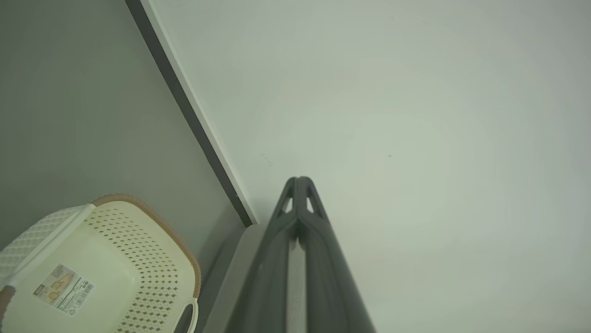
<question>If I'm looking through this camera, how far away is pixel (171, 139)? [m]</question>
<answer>0.651</answer>
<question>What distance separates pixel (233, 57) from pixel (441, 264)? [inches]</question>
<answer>40.9</answer>
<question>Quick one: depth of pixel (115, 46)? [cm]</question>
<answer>50.1</answer>
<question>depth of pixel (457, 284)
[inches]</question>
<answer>35.5</answer>
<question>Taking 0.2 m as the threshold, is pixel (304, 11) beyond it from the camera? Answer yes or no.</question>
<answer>yes</answer>
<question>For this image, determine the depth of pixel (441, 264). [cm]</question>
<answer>87.6</answer>
